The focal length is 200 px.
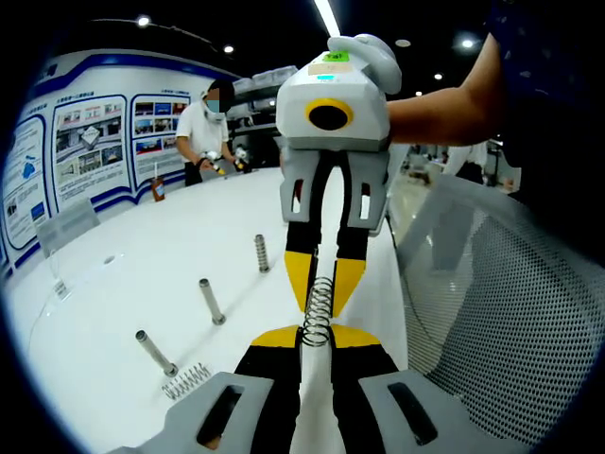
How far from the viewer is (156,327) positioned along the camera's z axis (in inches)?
6.76

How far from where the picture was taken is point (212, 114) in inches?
45.34

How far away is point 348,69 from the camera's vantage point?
0.080m

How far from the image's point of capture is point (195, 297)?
232 millimetres

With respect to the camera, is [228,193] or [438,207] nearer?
[438,207]

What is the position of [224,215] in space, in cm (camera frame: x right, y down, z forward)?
(-24.3, -5.1, 54.0)

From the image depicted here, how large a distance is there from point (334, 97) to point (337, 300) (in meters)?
0.128

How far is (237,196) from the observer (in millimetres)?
758

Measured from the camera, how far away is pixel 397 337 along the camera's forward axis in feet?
0.576

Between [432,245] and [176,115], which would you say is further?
[176,115]

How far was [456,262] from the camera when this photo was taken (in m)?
0.205

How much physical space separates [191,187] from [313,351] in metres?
1.237

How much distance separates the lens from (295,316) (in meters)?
0.213

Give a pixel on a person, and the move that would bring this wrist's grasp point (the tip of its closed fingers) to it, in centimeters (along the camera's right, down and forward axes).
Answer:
(203,132), offset (-75.8, -77.5, 105.1)

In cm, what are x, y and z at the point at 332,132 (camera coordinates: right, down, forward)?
(1.5, -6.4, 11.6)

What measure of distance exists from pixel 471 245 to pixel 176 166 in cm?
275.7

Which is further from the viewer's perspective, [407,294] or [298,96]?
[407,294]

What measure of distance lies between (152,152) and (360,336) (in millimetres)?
2553
